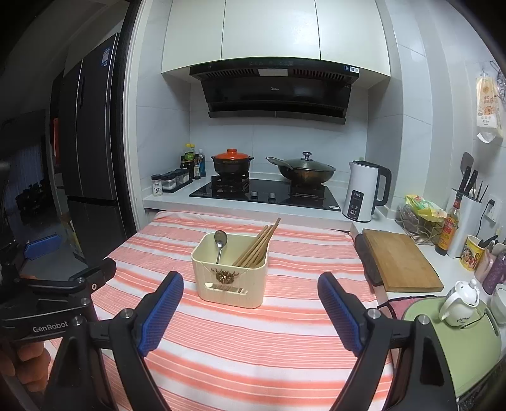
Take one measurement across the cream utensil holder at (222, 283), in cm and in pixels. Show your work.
Actual size ≈ 15.6 cm
Opposite edges: (192, 265), (266, 273)
Apparent size = sqrt((266 - 192)^2 + (273 - 265)^2) = 74 px
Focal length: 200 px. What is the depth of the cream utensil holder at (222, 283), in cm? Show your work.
Depth = focal length * actual size / apparent size = 200 * 15.6 / 74 = 42.2 cm
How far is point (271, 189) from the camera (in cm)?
108.9
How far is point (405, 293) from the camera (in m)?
0.34
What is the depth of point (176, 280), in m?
0.11
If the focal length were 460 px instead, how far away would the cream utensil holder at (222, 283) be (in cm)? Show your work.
Depth = focal length * actual size / apparent size = 460 * 15.6 / 74 = 97.0 cm
